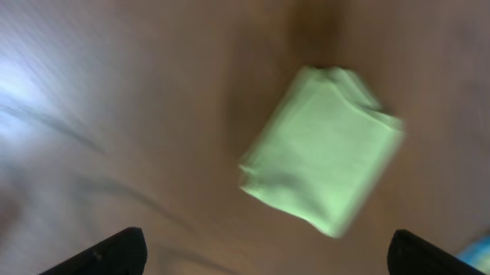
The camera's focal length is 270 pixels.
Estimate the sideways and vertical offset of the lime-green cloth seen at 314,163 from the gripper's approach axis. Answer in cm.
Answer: Aligning the claw with the lime-green cloth seen at 314,163 in gripper coordinates takes 6.0 centimeters to the right and 8.4 centimeters down.
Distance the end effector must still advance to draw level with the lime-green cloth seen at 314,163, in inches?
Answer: 8.1 inches along the approach axis.
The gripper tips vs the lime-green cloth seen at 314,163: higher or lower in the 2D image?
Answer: The gripper tips are lower in the 2D image.
